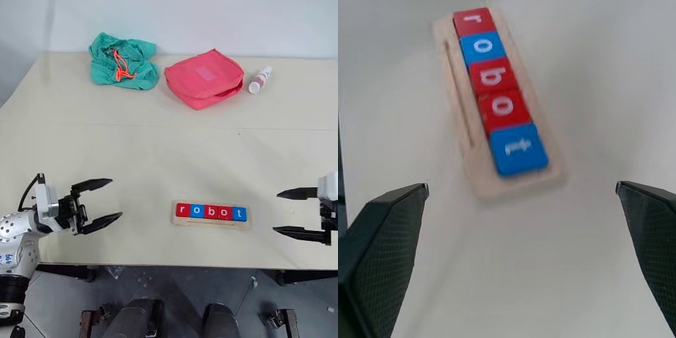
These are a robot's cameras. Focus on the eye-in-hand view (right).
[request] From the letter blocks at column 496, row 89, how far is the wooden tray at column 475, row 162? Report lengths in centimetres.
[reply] 5.8 centimetres
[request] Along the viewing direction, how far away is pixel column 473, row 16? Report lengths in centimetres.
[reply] 24.8 centimetres
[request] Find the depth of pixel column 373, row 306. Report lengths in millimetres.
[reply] 62 millimetres
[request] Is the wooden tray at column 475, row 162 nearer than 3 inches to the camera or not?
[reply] no
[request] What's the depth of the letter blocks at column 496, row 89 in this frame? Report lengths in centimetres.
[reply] 20.4 centimetres
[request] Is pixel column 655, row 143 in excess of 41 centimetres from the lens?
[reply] no
